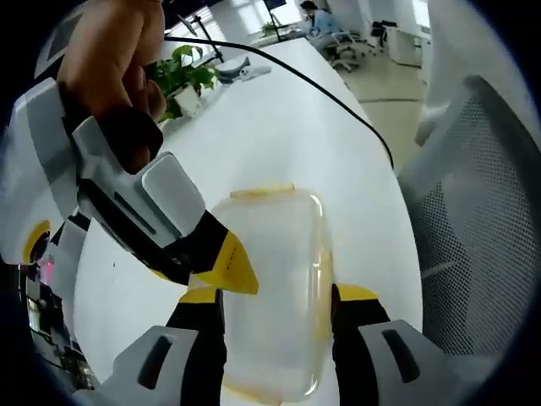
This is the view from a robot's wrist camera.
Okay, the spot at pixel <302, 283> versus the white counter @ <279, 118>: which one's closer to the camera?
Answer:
The spot at pixel <302, 283> is the nearer one.
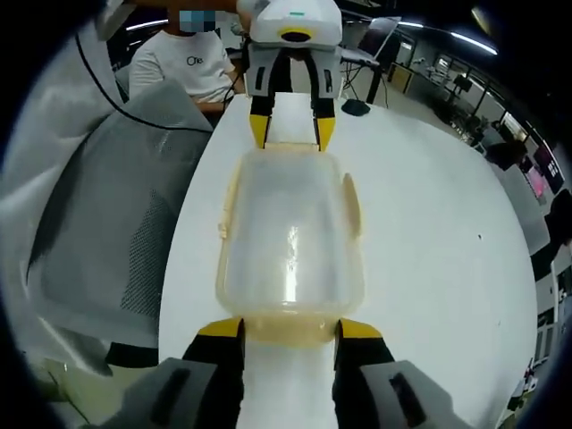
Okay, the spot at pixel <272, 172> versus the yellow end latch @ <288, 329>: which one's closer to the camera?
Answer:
The yellow end latch @ <288, 329> is the nearer one.
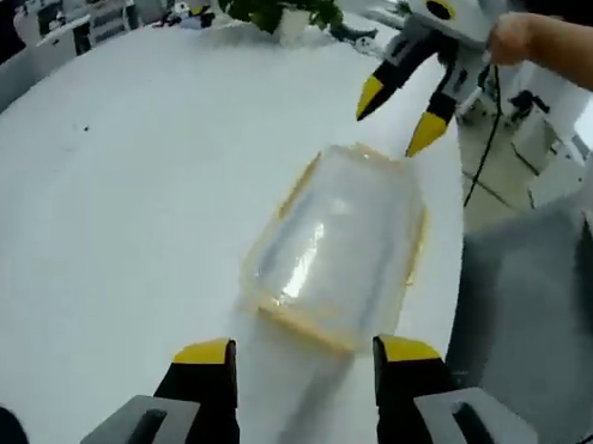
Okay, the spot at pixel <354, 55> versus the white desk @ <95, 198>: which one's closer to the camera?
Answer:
The white desk @ <95, 198> is the nearer one.
